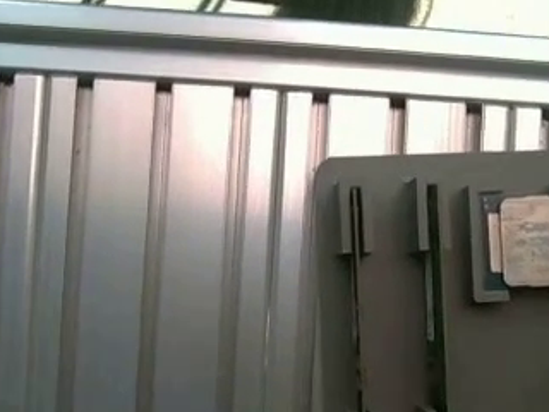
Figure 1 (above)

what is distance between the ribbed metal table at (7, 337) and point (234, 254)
12.0 centimeters
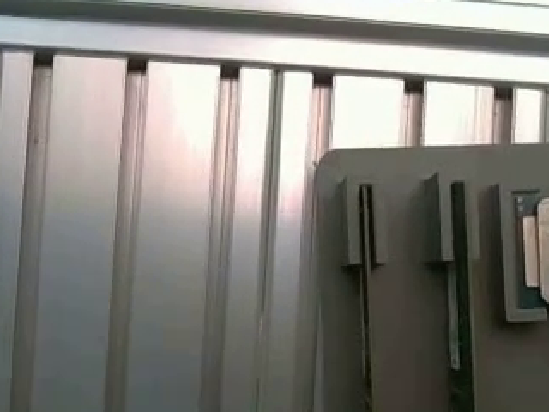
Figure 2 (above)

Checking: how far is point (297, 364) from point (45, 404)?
10.7 centimeters
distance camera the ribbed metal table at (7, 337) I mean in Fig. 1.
33.7 centimeters
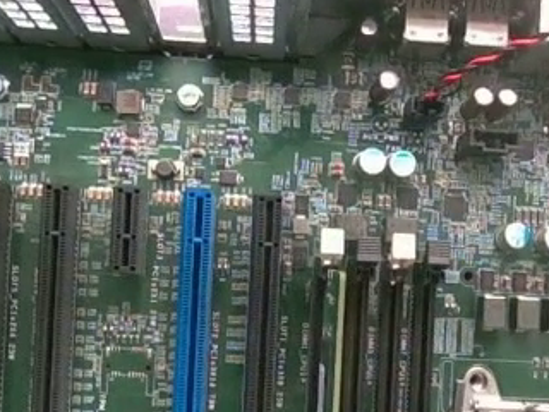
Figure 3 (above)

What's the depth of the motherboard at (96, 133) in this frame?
21.0 centimeters
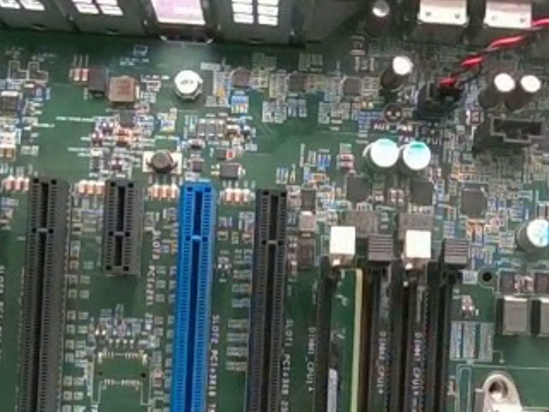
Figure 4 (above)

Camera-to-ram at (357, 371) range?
18.5 centimeters
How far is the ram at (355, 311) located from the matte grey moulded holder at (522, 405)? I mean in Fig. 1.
9.7 centimeters
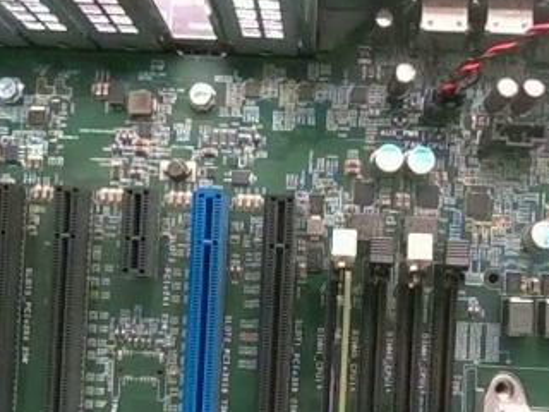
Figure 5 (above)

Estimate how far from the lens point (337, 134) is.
20.3 centimeters
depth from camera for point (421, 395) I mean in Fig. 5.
19.0 centimeters
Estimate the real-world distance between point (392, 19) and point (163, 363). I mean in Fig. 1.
101.9 centimeters
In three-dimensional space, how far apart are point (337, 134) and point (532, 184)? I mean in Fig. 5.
6.0 centimeters
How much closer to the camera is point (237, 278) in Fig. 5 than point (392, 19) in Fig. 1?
103.1 centimeters
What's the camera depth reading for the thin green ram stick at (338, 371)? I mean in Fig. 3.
20.0 centimeters
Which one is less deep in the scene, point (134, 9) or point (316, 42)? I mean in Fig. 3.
point (134, 9)
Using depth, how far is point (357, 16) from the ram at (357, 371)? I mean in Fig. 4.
10.1 centimeters
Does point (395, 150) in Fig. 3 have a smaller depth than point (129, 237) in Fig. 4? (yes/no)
no
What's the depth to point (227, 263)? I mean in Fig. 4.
19.1 centimeters
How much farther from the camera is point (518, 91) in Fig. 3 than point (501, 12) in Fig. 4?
2.9 centimeters
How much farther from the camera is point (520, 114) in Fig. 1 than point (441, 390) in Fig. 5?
16.6 centimeters
